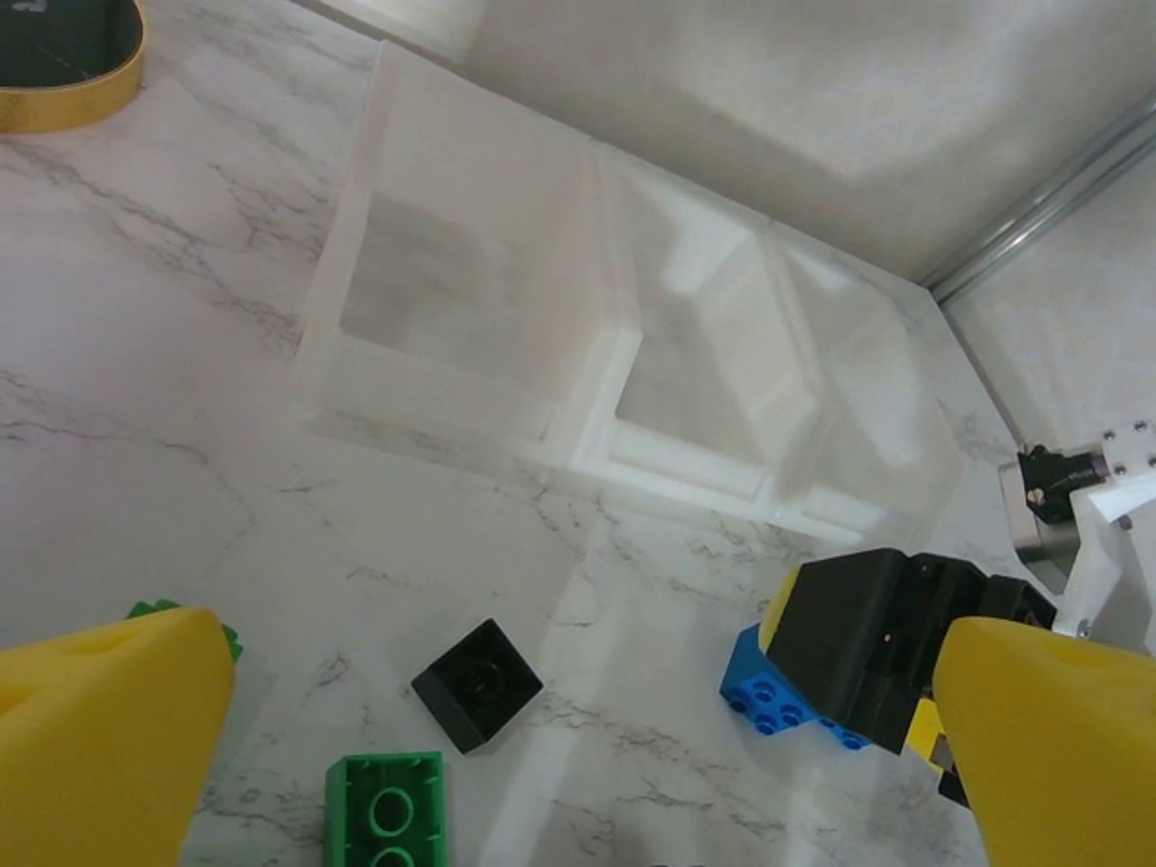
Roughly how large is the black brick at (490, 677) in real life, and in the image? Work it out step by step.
Real size ≈ 3.5 cm
Opposite edges: (438, 719), (520, 654)
Size in the image = sqrt((520 - 438)^2 + (719 - 654)^2) = 105 px
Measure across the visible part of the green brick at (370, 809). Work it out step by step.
Real size ≈ 3.5 cm
Opposite edges: (326, 809), (445, 809)
Size in the image = 445 - 326 = 119 px
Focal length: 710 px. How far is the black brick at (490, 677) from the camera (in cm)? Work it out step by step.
Distance from the camera = focal length * real size / size in the image = 710 * 3.5 / 105 = 23.7 cm
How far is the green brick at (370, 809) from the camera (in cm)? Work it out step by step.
Distance from the camera = focal length * real size / size in the image = 710 * 3.5 / 119 = 20.9 cm
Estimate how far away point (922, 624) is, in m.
0.224
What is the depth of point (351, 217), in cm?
26.1
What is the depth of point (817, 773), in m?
0.329
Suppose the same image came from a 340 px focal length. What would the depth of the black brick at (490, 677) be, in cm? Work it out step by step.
Distance from the camera = focal length * real size / size in the image = 340 * 3.5 / 105 = 11.3 cm
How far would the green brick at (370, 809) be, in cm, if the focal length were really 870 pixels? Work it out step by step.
Distance from the camera = focal length * real size / size in the image = 870 * 3.5 / 119 = 25.6 cm
